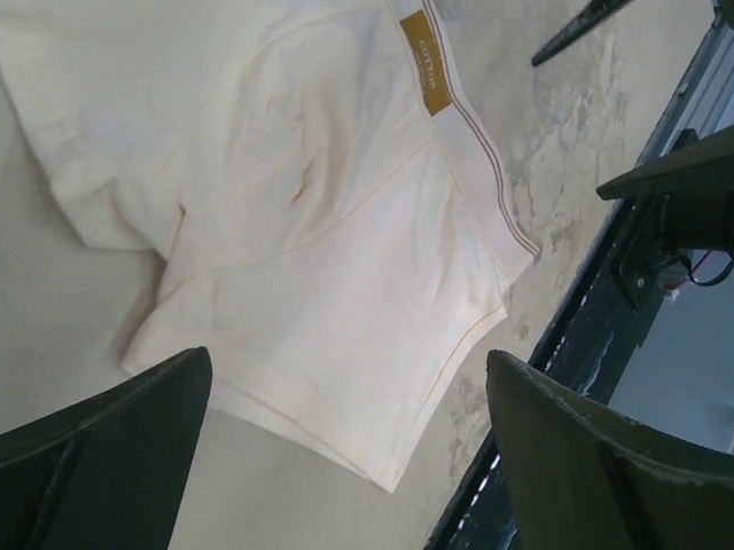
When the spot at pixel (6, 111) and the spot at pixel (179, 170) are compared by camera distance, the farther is the spot at pixel (179, 170).
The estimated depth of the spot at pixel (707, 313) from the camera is 61.4 cm.
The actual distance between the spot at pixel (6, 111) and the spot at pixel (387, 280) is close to 19.7 cm.
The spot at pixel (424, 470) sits 34.4 cm from the camera.
